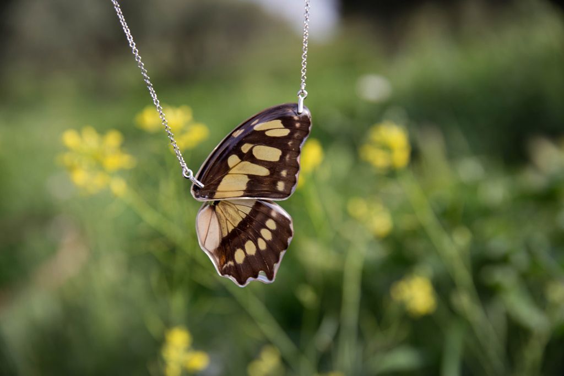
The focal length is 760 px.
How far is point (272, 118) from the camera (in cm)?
25.7
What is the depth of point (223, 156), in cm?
26.4
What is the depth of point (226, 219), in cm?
27.3
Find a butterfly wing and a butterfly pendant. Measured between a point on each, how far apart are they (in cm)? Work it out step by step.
Butterfly wing: pixel (257, 157), depth ~ 26.5 cm
Butterfly pendant: pixel (250, 194), depth ~ 26.1 cm
Difference across the image ~ 1.3 cm
Depth difference = 26.5 - 26.1 = 0.4 cm
Straight-line distance = sqrt(difference across the image**2 + depth difference**2) = sqrt(1.3**2 + 0.4**2) = 1.4 cm
